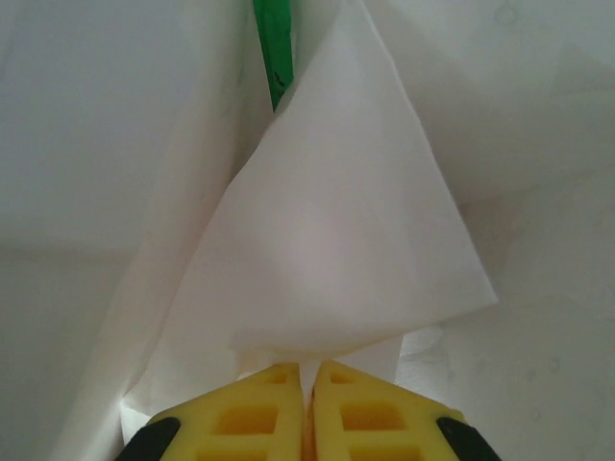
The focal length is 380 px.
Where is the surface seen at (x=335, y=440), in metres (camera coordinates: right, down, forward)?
(0.004, 0.032, 0.058)

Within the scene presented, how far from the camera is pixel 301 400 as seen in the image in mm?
71

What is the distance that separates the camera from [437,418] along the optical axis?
0.208 ft

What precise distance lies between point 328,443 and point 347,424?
0.046ft

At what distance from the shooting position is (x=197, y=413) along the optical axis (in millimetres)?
65

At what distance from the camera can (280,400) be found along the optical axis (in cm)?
7.0

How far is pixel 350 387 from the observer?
0.244ft

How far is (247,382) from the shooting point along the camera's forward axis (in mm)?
77

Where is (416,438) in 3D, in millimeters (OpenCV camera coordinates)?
(17, 32, 58)

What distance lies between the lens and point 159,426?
2.41 inches

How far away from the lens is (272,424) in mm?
69
